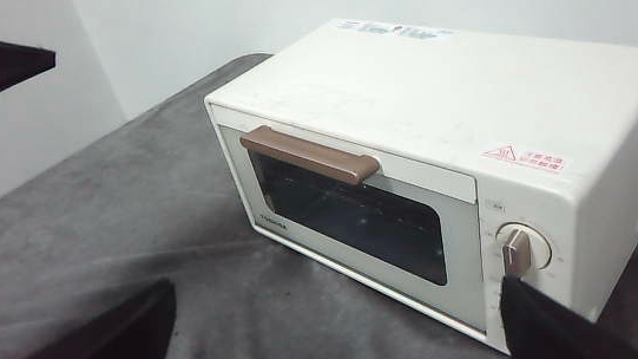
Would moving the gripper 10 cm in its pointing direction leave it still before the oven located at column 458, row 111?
yep

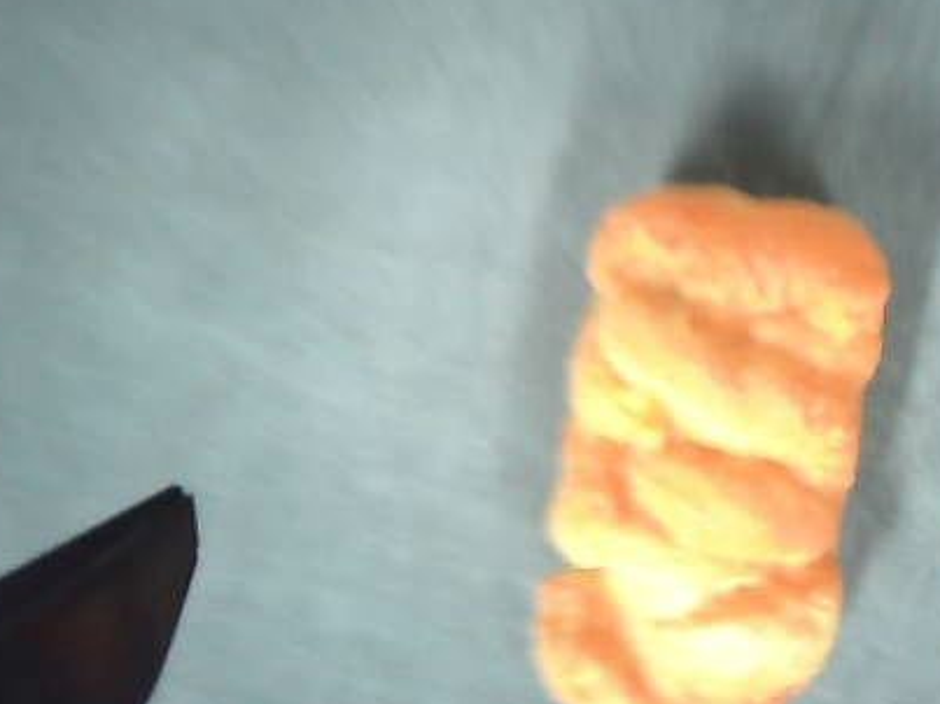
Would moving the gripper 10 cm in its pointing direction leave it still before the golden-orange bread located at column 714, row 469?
nope

